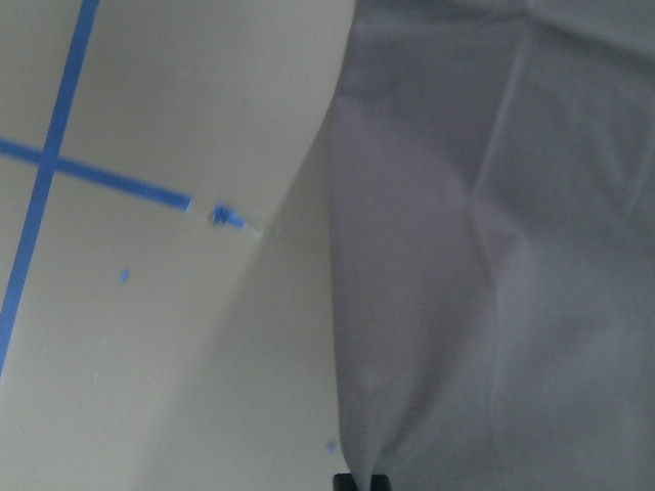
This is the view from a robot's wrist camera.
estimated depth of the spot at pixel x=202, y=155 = 30.5 cm
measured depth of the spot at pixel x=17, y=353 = 31.5 cm
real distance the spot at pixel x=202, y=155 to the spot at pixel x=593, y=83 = 25.6 cm
